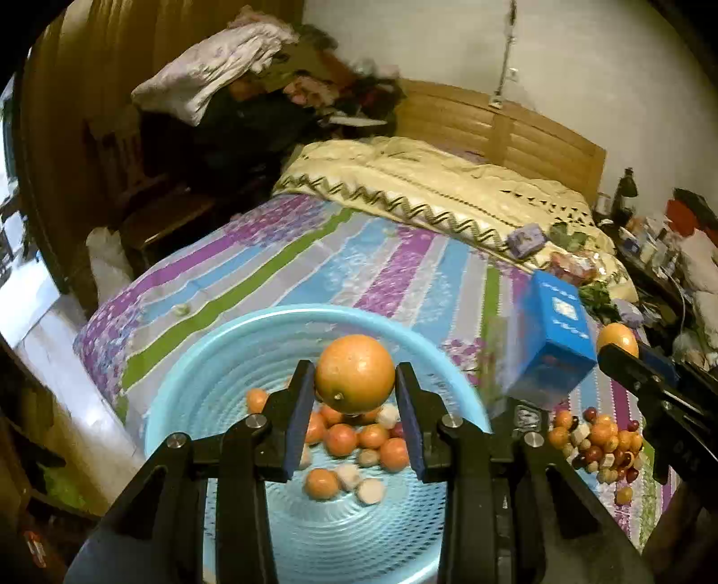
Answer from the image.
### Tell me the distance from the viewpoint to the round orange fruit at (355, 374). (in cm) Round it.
11 centimetres.

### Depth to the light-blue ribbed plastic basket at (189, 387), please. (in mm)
256 millimetres.

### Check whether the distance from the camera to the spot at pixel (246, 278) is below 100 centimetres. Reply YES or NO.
YES.

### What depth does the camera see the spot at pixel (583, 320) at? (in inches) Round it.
11 inches.

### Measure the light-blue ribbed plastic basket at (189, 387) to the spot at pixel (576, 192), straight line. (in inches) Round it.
73 inches.

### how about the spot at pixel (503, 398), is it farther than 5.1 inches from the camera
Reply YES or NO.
YES.

